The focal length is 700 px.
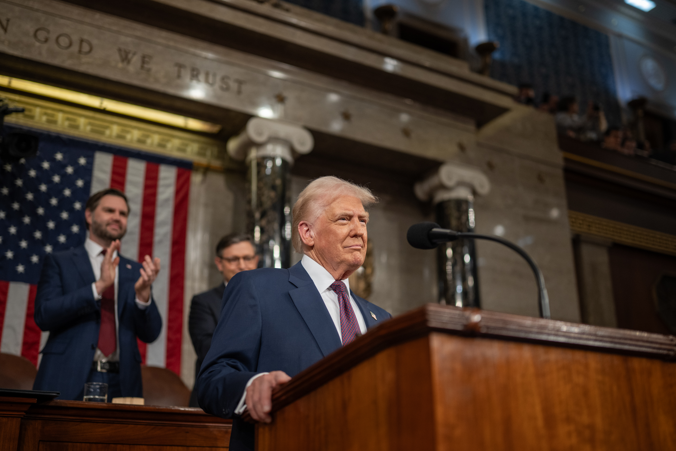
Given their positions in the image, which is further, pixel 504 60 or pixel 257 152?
pixel 504 60

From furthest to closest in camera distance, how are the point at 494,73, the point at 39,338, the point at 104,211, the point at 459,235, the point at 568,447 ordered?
the point at 494,73 → the point at 39,338 → the point at 104,211 → the point at 459,235 → the point at 568,447

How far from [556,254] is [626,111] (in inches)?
163

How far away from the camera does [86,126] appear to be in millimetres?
5929

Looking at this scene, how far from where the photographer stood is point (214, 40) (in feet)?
19.8

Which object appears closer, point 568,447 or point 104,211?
point 568,447

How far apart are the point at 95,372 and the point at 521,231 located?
5.16m

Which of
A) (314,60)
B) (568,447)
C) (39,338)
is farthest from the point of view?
(314,60)

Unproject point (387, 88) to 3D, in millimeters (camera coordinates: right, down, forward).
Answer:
(486, -1338, 6856)

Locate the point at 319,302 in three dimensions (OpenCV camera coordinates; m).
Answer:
(-0.05, 0.22, 1.98)

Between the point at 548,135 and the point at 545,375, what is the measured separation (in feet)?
24.1

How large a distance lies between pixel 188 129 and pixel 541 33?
5899 millimetres

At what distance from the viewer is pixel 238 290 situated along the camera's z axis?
1944 mm

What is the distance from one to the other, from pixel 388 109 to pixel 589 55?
5081mm

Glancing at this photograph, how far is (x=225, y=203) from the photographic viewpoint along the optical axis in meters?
6.41

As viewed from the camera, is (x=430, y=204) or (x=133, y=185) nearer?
(x=133, y=185)

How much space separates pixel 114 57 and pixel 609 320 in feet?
19.9

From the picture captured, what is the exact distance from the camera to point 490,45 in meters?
8.25

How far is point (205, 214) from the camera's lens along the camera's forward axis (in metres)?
6.27

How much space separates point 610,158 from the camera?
29.2ft

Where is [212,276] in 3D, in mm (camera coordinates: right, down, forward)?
(-1097, 442, 6113)

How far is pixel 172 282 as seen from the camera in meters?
5.80

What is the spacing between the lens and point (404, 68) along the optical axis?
265 inches
